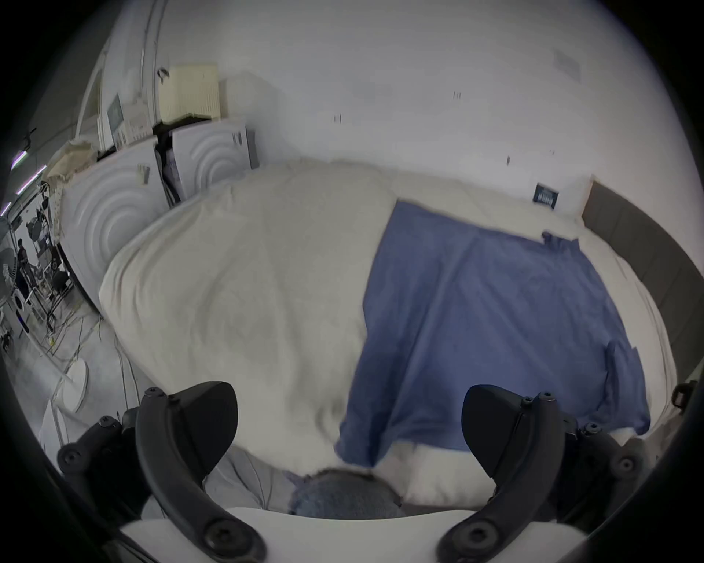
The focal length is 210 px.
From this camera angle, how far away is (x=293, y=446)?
5.74 inches

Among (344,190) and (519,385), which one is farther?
(344,190)

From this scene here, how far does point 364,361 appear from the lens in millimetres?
209

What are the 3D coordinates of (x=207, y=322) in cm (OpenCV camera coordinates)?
(-19.7, 5.4, 23.7)

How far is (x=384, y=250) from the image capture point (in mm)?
352

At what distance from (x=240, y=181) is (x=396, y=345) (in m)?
0.916

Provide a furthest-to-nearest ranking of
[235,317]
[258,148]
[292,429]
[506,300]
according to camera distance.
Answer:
[258,148] > [506,300] > [235,317] > [292,429]

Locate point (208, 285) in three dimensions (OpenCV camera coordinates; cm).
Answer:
(-23.3, 0.5, 28.7)

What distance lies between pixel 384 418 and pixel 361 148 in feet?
4.123

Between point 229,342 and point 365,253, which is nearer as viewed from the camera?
point 229,342

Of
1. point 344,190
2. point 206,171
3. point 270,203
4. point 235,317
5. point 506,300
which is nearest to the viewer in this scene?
point 235,317

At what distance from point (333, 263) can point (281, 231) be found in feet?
0.523

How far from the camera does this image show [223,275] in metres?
0.306

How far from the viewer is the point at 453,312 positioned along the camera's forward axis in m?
0.256

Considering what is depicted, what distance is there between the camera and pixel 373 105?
0.861 meters

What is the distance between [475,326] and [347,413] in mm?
190

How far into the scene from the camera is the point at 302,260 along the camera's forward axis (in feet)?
1.095

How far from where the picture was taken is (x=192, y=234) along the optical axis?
421mm

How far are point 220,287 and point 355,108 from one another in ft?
3.833

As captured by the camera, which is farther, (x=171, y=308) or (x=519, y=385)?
(x=171, y=308)

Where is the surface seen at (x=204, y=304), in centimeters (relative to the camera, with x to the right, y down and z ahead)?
(-22.0, 3.2, 25.9)

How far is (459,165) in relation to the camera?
93.1cm

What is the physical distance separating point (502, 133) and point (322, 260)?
1.191 m
